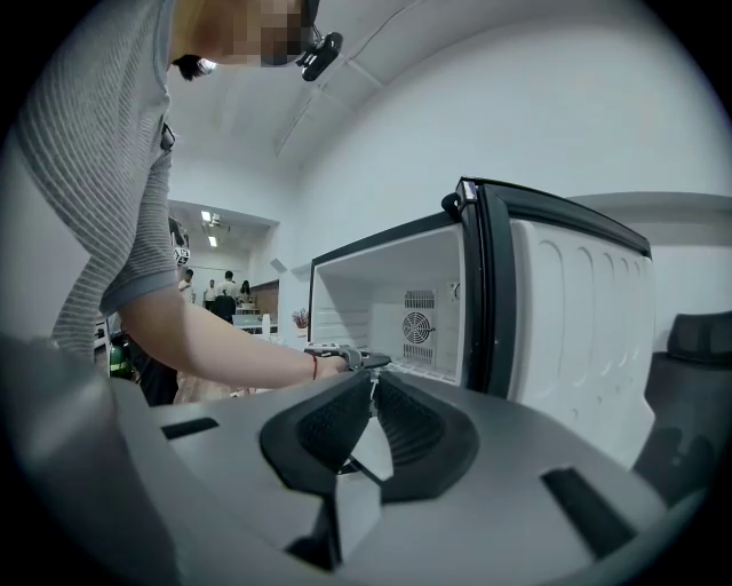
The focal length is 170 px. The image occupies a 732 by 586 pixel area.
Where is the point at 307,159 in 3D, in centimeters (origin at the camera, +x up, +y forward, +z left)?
(181.5, 199.0, 88.3)

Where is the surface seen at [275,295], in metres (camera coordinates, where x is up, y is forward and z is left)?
(-0.098, 2.780, 1.659)

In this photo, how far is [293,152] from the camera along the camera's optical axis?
1.875 m

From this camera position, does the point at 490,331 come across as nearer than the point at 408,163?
Yes

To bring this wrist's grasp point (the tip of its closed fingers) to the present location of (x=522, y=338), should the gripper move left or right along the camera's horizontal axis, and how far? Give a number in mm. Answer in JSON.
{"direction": "right", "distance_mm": 126}

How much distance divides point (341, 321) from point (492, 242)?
434 millimetres

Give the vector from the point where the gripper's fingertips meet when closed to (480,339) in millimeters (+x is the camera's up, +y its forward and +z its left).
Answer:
(15, 11, -92)

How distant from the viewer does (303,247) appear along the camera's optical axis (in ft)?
5.835

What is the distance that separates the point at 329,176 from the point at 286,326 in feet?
5.899

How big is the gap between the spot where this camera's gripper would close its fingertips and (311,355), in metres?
0.186

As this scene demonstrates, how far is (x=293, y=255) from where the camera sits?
79.28 inches

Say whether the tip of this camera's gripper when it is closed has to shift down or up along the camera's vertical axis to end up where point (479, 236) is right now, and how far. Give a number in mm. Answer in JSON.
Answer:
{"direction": "up", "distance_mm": 96}

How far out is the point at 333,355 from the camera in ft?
0.951

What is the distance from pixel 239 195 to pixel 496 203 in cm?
249.0

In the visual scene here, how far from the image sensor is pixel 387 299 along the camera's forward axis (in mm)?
522

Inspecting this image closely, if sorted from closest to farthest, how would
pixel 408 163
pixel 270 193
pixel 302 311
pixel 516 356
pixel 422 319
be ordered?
pixel 516 356, pixel 422 319, pixel 408 163, pixel 302 311, pixel 270 193

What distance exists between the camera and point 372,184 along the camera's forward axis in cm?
105.1

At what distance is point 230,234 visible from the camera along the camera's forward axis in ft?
11.657

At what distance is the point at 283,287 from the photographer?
214.4 centimetres

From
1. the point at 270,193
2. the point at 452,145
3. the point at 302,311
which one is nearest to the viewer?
the point at 452,145

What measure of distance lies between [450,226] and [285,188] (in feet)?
8.422

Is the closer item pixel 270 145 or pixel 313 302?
pixel 313 302

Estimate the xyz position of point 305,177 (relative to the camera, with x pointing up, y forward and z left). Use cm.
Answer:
(143.9, 191.5, 82.8)

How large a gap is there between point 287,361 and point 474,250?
0.266 meters

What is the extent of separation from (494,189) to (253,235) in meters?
4.772

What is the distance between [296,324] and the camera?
5.066 ft

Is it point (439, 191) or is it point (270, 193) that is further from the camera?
point (270, 193)
